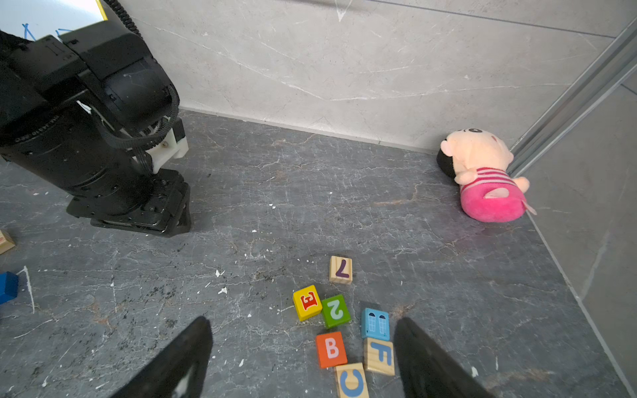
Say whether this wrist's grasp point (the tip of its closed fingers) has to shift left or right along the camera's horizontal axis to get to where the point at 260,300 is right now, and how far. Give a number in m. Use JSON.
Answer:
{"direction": "left", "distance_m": 0.061}

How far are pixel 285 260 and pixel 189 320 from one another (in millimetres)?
134

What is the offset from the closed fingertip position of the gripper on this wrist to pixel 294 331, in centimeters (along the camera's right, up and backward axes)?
(-1.5, -9.9, -17.5)

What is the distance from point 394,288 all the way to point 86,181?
358 millimetres

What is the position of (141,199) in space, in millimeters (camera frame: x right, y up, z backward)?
(-177, -1, -239)

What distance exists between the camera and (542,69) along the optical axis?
15.91 inches

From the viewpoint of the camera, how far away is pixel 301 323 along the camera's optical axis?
0.28 m

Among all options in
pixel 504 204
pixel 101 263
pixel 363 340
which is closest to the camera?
pixel 363 340

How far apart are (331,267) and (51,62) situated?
312 mm

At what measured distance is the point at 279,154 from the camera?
45.5 cm

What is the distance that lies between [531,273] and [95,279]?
0.62 metres

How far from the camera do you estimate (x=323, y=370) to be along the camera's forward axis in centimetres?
25.0

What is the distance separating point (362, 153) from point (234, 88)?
0.32 metres

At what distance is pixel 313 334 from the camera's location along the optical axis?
27.0 centimetres

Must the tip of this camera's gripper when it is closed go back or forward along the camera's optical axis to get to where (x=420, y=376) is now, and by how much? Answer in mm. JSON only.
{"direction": "back", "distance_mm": 18}

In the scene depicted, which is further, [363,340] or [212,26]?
[212,26]

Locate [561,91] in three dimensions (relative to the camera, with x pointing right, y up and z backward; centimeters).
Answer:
(48.4, 19.1, -42.3)

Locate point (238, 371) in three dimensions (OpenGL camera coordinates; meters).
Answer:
(-0.074, -0.176, -0.243)

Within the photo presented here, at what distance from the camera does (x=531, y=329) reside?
0.974ft

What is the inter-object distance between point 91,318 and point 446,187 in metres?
0.58

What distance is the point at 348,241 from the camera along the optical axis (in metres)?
0.35

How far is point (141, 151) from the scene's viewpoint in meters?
0.23

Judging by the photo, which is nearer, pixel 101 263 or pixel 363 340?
pixel 363 340

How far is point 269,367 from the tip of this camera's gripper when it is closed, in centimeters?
20.1

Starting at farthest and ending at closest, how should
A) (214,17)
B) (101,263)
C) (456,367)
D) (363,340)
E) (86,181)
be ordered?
(214,17) → (101,263) → (363,340) → (86,181) → (456,367)

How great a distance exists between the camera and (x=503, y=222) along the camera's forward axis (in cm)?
40.3

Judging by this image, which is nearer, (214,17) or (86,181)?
(86,181)
